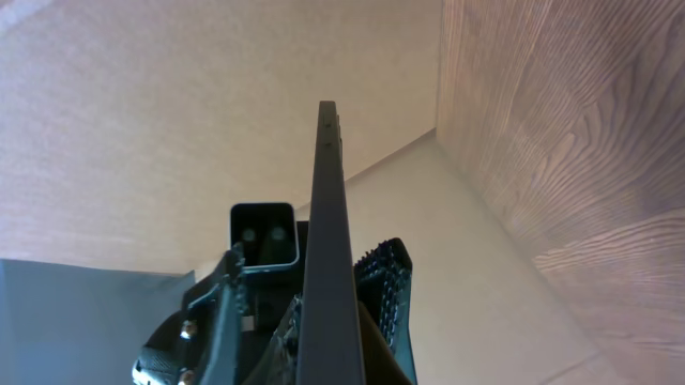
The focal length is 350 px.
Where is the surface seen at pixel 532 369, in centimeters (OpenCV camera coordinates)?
(41.5, 38.5, 74.0)

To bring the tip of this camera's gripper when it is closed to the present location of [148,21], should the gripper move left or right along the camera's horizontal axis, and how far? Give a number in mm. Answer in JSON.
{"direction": "left", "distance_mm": 183}

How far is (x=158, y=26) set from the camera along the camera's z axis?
0.338 m

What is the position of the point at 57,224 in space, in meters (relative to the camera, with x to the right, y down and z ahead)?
(-0.420, 0.050, 0.512)

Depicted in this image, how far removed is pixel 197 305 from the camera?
165 mm

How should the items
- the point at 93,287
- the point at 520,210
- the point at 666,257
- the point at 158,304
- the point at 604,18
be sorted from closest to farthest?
the point at 604,18 → the point at 666,257 → the point at 520,210 → the point at 93,287 → the point at 158,304

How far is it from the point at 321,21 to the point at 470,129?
38.8cm

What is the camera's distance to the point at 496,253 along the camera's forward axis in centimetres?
83.8

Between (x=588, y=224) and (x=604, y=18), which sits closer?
(x=604, y=18)

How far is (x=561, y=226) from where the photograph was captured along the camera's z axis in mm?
571

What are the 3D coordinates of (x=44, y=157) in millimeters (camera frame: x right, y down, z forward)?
(-348, -39, 405)

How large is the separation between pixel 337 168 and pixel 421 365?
2.704ft

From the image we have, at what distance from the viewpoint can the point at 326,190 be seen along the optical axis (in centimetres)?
9.8

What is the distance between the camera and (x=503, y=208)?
2.531 feet

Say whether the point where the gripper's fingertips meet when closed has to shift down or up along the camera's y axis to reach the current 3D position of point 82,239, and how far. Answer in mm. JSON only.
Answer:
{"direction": "down", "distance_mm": 46}

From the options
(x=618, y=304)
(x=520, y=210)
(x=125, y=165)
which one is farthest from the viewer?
(x=520, y=210)

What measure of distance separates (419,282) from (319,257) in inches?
32.76

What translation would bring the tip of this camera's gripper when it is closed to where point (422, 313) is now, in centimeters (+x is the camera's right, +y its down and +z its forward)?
(19.9, 26.2, 73.9)

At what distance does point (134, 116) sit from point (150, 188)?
167 mm

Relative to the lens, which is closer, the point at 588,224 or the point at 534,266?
the point at 588,224

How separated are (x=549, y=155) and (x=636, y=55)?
0.215m

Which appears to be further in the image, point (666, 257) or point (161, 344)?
point (666, 257)

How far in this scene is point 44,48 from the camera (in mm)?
308

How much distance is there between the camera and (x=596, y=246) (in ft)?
1.656

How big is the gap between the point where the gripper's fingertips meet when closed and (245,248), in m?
0.133

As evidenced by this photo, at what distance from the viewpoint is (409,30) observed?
522 mm

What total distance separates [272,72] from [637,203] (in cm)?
45.8
